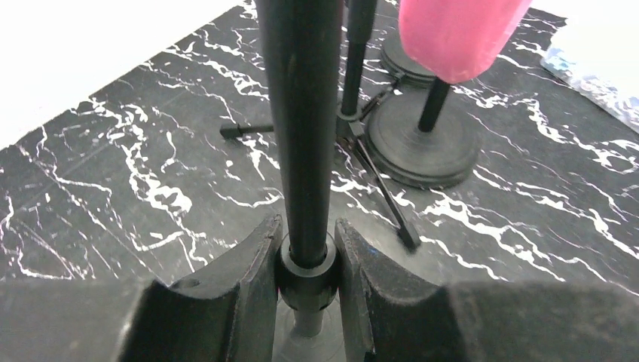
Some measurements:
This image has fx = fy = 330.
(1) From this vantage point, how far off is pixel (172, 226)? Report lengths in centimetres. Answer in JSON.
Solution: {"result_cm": 27.6}
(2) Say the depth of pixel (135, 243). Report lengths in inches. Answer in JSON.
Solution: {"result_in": 10.5}
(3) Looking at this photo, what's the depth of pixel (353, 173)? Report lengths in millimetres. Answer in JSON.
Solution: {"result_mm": 309}
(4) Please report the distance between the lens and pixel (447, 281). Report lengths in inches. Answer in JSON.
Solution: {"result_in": 10.0}
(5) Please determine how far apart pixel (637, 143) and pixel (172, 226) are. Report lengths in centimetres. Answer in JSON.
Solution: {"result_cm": 46.6}
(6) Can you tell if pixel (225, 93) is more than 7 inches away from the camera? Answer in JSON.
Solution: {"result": true}
